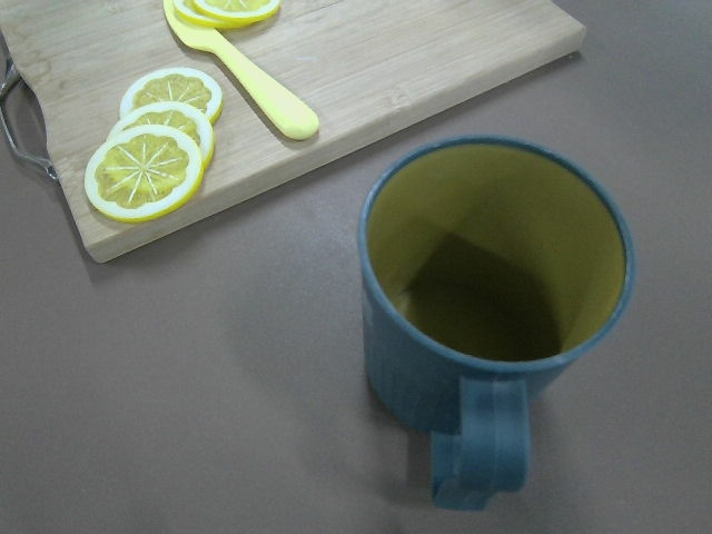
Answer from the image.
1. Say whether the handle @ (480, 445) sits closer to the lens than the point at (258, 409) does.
yes
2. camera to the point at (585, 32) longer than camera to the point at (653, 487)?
yes
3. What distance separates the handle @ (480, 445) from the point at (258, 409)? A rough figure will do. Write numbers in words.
one hundred nineteen millimetres
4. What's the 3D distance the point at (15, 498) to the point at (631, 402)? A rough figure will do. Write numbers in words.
two hundred sixty-three millimetres
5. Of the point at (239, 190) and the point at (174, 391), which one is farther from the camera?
the point at (239, 190)
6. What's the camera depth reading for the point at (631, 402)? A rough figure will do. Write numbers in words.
two hundred twenty-seven millimetres
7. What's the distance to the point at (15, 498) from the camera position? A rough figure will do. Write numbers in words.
two hundred nine millimetres
